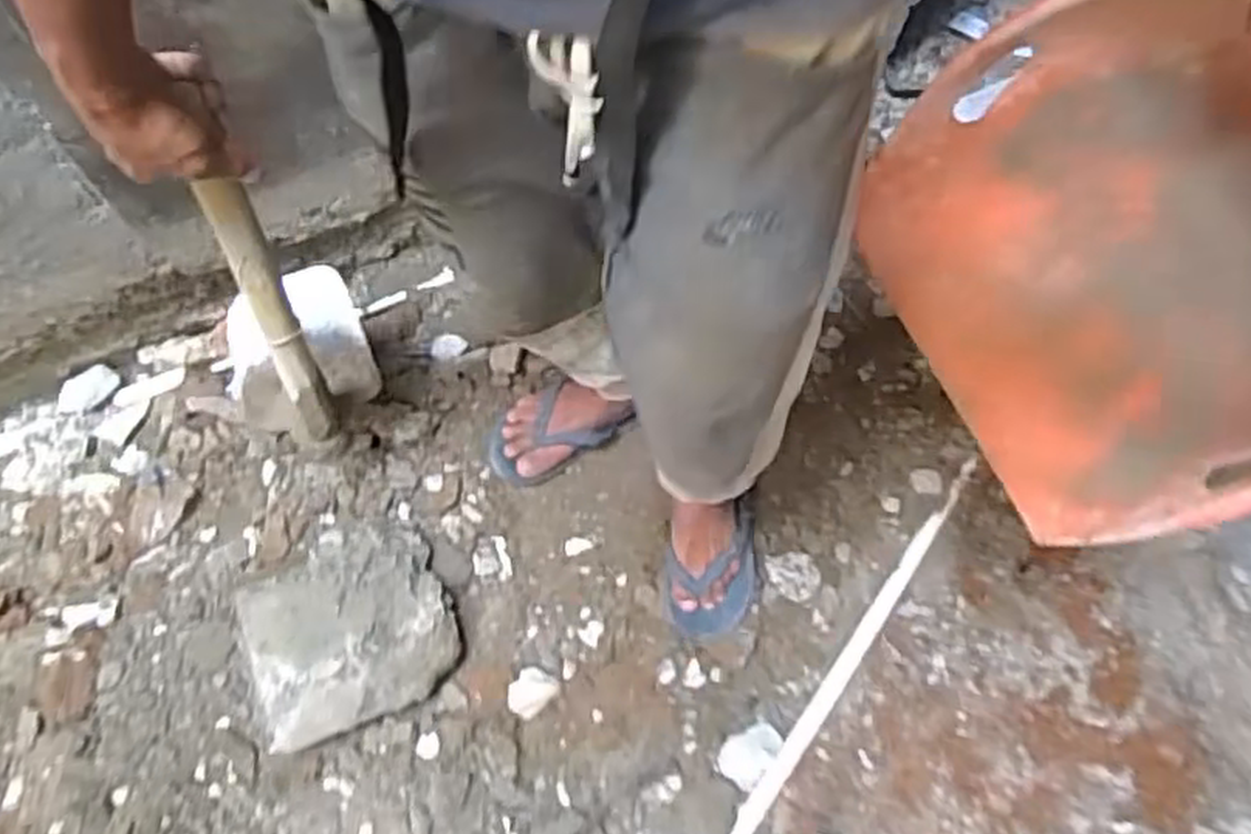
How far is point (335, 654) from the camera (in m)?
1.059
